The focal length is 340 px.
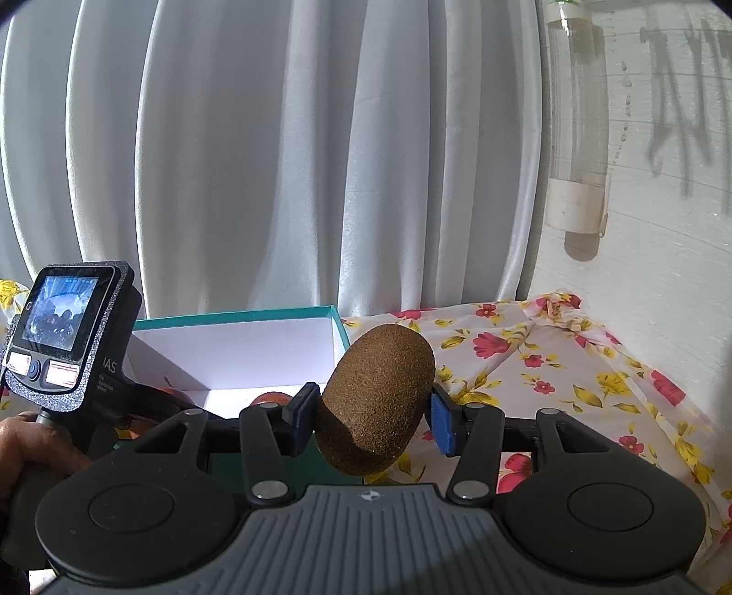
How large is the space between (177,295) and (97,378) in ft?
1.352

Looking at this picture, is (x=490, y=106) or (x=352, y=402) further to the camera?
(x=490, y=106)

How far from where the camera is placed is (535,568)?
3.5 cm

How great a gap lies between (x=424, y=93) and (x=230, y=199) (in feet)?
1.147

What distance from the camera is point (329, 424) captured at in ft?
0.376

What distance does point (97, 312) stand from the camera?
0.479 ft

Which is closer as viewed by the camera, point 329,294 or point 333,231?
point 333,231

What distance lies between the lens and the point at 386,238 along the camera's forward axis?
1.850 ft

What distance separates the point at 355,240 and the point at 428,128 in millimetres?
223

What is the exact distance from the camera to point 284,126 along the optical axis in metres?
0.460

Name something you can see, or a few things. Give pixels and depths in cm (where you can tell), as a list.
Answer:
- brown kiwi (377, 404): 11.3 cm
- white wall (663, 252)
- floral cloth (549, 366): 45.8 cm

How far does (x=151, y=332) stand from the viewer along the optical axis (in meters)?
0.363

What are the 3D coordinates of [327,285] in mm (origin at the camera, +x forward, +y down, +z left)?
(595, -38, 74)

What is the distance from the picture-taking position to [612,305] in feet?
1.542

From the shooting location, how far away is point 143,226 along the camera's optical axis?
42.6 cm

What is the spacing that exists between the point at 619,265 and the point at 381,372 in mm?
526

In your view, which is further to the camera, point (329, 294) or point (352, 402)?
point (329, 294)

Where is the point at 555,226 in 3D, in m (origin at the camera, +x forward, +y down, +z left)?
(0.475, -0.129, -0.294)
